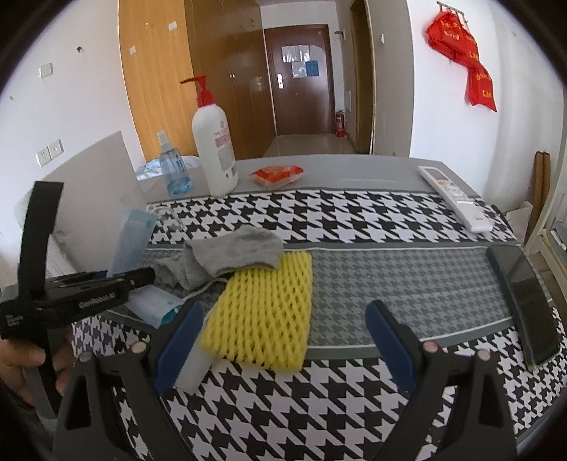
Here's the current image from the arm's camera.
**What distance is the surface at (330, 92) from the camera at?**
about 289.1 cm

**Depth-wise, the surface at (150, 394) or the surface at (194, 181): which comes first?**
the surface at (150, 394)

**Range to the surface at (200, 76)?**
about 22.9 cm

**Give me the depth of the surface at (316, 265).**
about 20.7 cm

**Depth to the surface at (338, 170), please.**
about 36.9 cm

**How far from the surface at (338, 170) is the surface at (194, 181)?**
about 28.7 cm

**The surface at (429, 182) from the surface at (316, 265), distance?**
about 27.2 cm

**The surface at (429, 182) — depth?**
about 30.5 cm

